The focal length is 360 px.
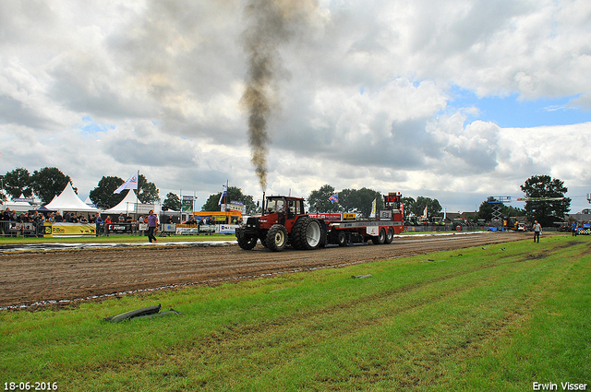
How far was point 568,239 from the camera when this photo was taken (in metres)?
33.5

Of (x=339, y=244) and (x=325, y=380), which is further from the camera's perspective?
(x=339, y=244)

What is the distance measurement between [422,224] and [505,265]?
48.8 m

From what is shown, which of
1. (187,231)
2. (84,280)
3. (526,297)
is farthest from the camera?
(187,231)

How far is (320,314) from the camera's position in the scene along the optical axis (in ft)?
18.7

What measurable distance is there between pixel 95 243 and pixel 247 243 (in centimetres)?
873

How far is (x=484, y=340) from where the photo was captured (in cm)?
463

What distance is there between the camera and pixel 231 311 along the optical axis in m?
5.80

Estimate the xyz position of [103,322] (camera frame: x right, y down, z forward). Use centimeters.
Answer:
(-270, 178, 502)

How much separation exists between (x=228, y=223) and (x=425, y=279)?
34140 millimetres

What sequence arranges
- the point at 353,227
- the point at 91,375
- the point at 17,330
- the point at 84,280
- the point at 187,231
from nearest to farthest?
the point at 91,375
the point at 17,330
the point at 84,280
the point at 353,227
the point at 187,231

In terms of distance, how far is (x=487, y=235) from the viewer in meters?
42.5

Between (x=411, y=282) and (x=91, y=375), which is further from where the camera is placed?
(x=411, y=282)

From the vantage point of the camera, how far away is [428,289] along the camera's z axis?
777 cm

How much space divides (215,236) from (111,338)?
26447 millimetres

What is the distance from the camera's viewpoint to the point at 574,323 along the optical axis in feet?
17.6

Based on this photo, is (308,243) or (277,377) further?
(308,243)

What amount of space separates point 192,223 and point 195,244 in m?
14.6

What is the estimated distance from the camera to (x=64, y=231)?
2488 centimetres

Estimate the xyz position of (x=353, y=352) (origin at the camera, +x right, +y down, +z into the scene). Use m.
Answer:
(0.67, 1.82, 4.13)

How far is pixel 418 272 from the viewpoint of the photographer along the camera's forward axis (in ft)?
34.1

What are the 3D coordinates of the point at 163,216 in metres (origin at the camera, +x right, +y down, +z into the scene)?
(-14.54, 2.24, 39.44)

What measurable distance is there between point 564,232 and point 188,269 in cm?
7479
